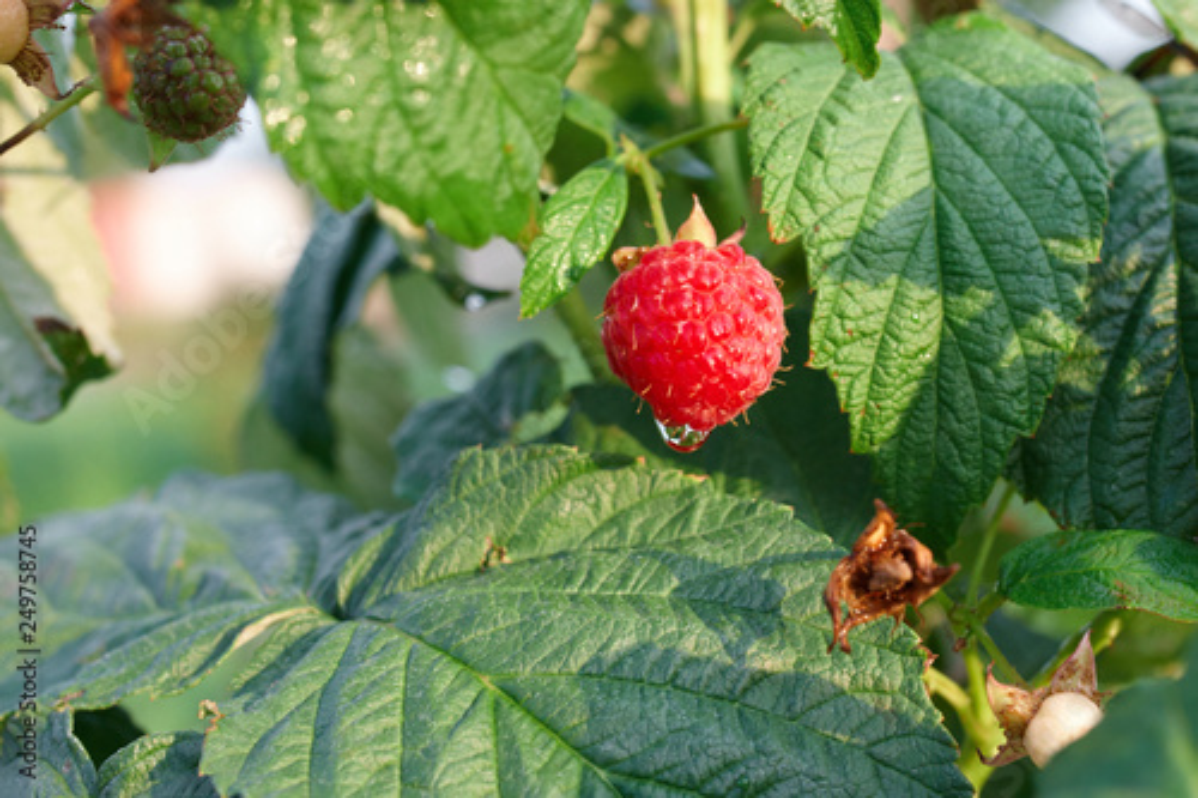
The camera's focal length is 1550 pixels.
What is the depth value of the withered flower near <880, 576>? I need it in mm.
About 164 millimetres

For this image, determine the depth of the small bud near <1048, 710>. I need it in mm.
About 166 millimetres

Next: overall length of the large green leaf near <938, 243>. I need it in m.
About 0.059 metres

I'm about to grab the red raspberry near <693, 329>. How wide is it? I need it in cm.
About 2.1 centimetres

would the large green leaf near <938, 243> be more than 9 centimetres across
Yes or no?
No

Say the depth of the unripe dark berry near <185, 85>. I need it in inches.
About 6.5 inches

